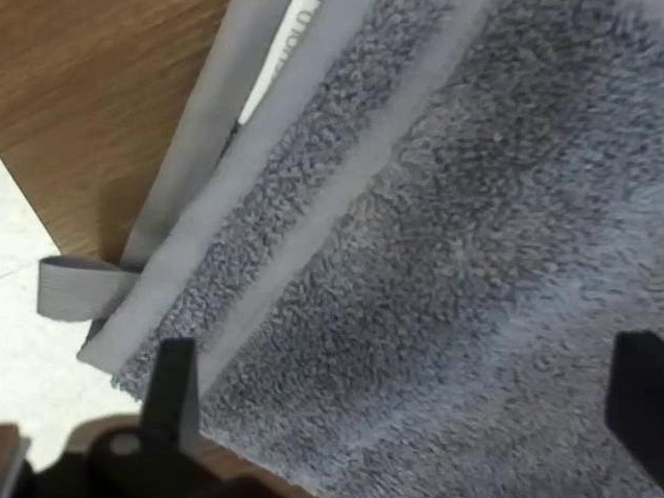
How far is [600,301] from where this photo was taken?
19.3cm

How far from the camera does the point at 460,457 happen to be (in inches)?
8.56

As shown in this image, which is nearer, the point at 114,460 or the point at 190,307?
the point at 114,460

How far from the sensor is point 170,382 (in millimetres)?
132

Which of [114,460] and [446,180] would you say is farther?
[446,180]

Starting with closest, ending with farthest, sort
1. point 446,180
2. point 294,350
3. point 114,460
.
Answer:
point 114,460 < point 446,180 < point 294,350

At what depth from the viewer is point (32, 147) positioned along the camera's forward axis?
8.95 inches

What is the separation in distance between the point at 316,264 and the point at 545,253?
0.057 m

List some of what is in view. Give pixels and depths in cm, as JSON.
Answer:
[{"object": "cloth", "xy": [496, 216], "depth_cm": 18.9}]

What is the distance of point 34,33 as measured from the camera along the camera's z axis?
0.216 metres

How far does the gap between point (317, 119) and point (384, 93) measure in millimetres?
18

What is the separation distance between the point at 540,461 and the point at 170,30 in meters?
0.157

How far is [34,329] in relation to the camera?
1058 mm

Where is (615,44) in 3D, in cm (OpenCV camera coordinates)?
(6.0, -4.4, 17.0)

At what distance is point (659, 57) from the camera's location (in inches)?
6.68

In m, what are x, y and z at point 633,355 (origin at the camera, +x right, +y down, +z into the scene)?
(0.059, 0.021, 0.155)

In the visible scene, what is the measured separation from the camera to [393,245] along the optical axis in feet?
0.649

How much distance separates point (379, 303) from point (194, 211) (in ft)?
0.181
